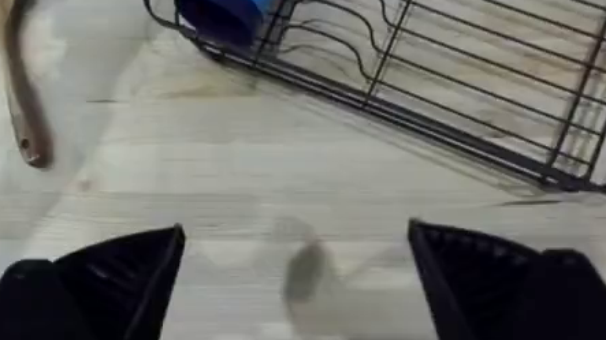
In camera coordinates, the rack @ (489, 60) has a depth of 0.464 m.
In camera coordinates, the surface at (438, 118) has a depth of 0.458 m.
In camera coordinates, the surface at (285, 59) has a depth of 0.483 m.
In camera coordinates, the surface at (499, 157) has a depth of 0.433 m.
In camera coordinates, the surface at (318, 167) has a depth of 0.460 m.
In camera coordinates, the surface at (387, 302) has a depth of 0.430 m.
